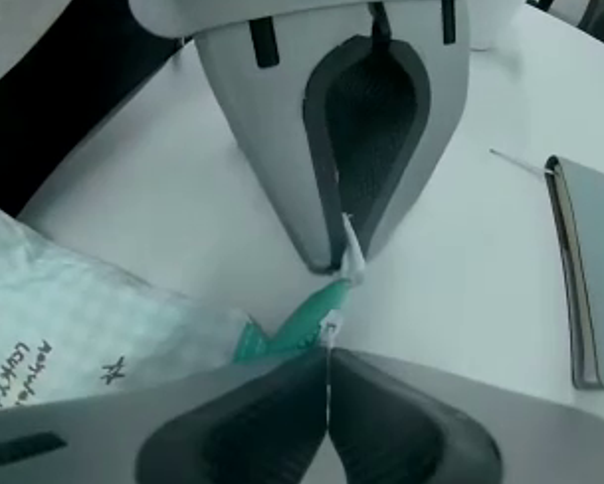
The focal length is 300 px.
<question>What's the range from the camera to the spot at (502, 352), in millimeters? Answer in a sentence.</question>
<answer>The spot at (502, 352) sits 122 mm from the camera.</answer>
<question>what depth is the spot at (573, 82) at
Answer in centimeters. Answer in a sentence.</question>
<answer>From the viewpoint of this photo, the spot at (573, 82) is 22.0 cm away.</answer>
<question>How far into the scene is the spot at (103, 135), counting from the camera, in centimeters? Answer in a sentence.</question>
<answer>The z-distance from the camera to the spot at (103, 135) is 17.9 cm.</answer>
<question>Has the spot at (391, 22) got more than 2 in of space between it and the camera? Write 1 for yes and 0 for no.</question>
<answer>1</answer>
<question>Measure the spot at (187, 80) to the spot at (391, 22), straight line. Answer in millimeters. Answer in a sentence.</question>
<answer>In the real scene, the spot at (187, 80) and the spot at (391, 22) are separated by 173 mm, point to point.</answer>
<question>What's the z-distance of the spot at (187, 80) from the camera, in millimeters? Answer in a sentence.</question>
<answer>The range from the camera to the spot at (187, 80) is 202 mm.</answer>
